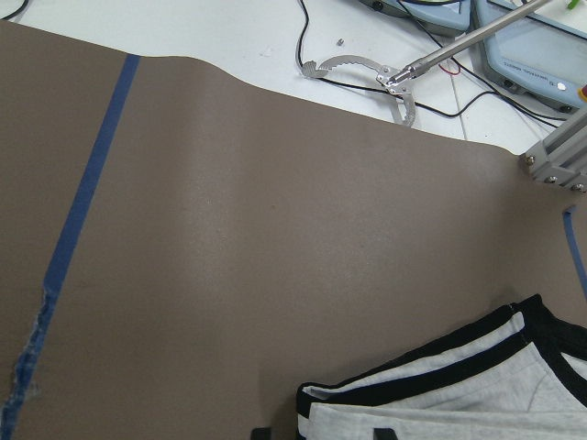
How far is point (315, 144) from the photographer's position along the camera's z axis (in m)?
0.35

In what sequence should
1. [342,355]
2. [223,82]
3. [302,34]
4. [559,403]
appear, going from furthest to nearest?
[302,34] → [223,82] → [559,403] → [342,355]

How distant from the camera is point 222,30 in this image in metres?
0.55

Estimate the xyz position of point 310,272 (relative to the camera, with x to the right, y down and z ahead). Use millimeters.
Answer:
(11, 34, 288)

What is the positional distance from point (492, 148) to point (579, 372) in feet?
0.69

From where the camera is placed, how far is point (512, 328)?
1.027 feet

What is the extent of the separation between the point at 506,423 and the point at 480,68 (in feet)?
1.92

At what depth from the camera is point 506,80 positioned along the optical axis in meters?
0.67

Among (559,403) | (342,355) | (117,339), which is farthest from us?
(559,403)

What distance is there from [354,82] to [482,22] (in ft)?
0.98

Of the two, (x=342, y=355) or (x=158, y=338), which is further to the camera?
(x=342, y=355)

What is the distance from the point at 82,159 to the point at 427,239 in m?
0.26

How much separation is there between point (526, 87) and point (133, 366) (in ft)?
2.23

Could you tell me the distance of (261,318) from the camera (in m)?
0.26

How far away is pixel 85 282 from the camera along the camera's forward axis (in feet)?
0.79

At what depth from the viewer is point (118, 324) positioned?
0.773ft

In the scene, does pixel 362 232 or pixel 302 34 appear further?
pixel 302 34

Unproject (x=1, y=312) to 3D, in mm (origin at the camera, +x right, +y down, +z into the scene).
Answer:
(-152, 47, 221)

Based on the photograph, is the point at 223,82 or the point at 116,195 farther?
the point at 223,82

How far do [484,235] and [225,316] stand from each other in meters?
0.23

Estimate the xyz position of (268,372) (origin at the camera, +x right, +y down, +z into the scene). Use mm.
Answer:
(-15, 87, 247)

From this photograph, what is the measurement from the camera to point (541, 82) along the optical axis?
0.67m

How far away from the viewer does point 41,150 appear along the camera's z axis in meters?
0.27
